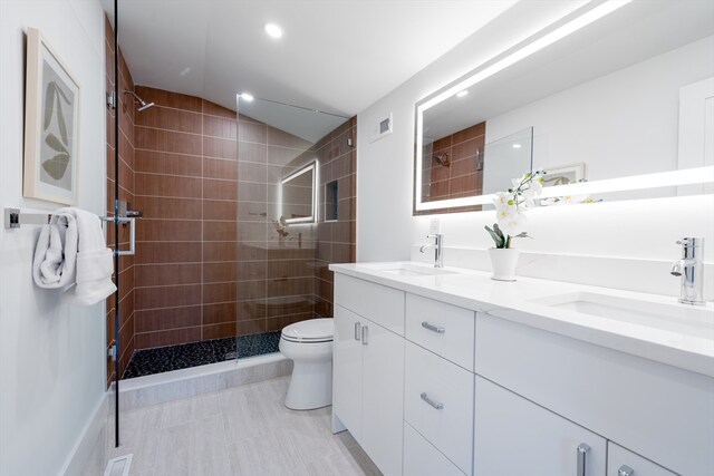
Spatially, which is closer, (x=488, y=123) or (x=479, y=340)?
(x=479, y=340)

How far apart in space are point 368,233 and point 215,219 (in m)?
1.54

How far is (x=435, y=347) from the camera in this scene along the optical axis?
1.01 meters

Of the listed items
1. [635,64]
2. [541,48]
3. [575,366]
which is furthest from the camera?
[541,48]

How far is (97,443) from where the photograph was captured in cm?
162

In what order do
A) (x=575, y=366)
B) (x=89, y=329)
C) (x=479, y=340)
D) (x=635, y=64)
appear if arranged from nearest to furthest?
1. (x=575, y=366)
2. (x=479, y=340)
3. (x=635, y=64)
4. (x=89, y=329)

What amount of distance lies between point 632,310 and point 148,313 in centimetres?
324

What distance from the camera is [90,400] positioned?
1.60 metres

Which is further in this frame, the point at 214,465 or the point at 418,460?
the point at 214,465

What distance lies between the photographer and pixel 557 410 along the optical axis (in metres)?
0.66

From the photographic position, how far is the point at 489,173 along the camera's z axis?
5.17ft

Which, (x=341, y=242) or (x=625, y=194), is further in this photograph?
(x=341, y=242)

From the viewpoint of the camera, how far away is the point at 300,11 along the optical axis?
160cm

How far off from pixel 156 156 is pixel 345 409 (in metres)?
2.61

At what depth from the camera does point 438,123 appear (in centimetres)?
186

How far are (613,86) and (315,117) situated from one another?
2.07m

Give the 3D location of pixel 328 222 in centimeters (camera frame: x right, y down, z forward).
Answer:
(-26, -14, 279)

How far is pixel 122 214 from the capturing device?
1709mm

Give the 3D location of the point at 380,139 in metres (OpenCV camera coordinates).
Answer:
(0.18, -0.75, 2.38)

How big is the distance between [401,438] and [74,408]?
145 cm

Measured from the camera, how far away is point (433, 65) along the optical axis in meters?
1.90

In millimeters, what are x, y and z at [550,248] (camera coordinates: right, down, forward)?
(808, 42, 1295)

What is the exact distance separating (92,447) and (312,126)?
8.20 feet
